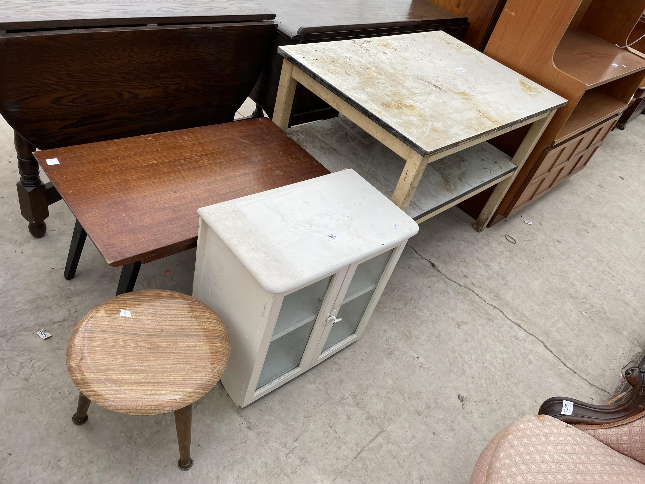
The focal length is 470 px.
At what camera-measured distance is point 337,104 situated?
6.13 feet

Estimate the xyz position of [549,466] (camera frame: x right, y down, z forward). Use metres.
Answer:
(0.64, 0.63, 1.33)

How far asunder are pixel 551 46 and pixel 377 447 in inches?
78.8

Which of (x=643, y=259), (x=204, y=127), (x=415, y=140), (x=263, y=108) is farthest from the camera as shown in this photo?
(x=643, y=259)

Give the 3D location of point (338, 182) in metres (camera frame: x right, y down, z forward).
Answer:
(0.06, -0.21, 1.69)

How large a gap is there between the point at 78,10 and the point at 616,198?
3600mm

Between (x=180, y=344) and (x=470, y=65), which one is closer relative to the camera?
(x=180, y=344)

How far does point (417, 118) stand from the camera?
1.77 m

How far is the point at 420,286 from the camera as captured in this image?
2.39 meters

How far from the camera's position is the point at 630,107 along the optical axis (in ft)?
14.3

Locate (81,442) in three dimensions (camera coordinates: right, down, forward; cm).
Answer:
(-76, 64, 149)

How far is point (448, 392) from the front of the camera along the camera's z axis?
1.96 meters

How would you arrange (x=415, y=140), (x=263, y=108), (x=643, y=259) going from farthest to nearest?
1. (x=643, y=259)
2. (x=263, y=108)
3. (x=415, y=140)

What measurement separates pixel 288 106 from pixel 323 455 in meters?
1.44

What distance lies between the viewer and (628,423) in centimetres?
145

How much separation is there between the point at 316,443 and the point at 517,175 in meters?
1.85

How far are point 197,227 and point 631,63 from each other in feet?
9.00

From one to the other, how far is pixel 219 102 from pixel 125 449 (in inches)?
59.0

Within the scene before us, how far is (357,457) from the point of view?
166 cm

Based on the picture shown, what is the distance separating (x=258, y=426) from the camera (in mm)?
1666

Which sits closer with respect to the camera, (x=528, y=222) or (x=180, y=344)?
(x=180, y=344)

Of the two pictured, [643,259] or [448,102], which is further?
[643,259]

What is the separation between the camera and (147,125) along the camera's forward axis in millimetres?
2021
